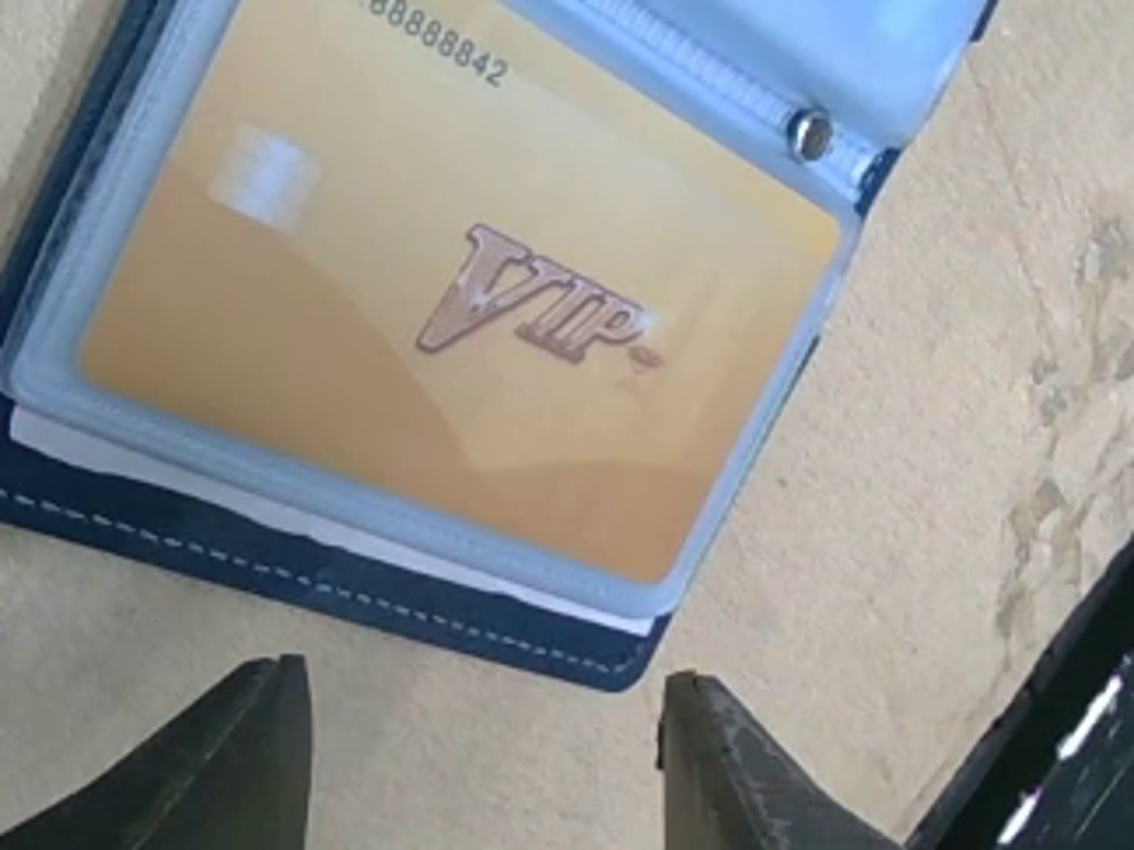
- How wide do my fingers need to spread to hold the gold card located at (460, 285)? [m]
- 0.05 m
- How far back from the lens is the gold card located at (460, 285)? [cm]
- 17 cm
